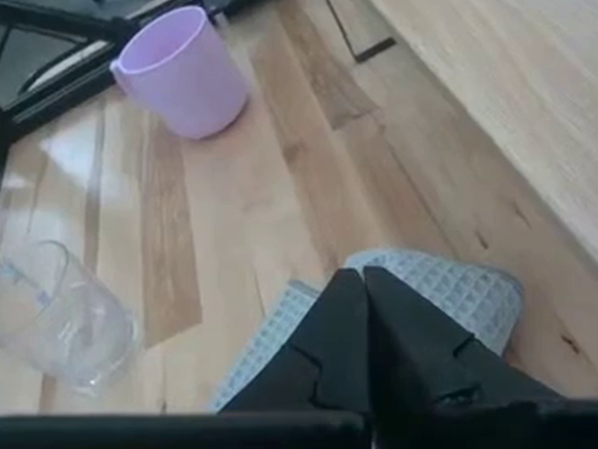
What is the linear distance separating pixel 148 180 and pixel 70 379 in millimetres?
199

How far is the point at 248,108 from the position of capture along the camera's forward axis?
0.53 metres

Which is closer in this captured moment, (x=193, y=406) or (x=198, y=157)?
(x=193, y=406)

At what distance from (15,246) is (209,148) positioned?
0.22 metres

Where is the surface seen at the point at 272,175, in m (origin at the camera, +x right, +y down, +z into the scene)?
(-0.021, -0.039, 0.457)

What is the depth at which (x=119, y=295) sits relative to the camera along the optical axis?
0.45 meters

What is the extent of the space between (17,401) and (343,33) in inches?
16.05

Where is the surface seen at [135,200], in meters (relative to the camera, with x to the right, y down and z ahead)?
(-0.146, -0.022, 0.519)

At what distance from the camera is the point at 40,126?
0.71 metres

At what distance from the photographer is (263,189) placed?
45.0 cm

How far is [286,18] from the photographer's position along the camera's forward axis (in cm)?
60.8

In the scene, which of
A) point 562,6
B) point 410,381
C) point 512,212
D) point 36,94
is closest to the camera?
point 410,381

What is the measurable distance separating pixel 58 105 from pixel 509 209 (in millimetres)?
567

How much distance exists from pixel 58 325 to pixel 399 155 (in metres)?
0.25

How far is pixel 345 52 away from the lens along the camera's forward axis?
52.0 cm

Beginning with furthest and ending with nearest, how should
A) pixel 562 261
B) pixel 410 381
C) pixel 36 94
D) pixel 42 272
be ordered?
pixel 36 94 → pixel 42 272 → pixel 562 261 → pixel 410 381

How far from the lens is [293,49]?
56.2cm

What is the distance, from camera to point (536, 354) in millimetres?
284

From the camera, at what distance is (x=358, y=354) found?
0.07 meters

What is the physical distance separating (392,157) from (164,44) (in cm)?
24.0

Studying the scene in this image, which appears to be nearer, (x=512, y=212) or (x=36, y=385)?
(x=512, y=212)

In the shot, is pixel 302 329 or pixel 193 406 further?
pixel 193 406

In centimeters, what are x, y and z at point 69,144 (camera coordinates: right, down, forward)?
(-25.9, -9.0, 64.9)
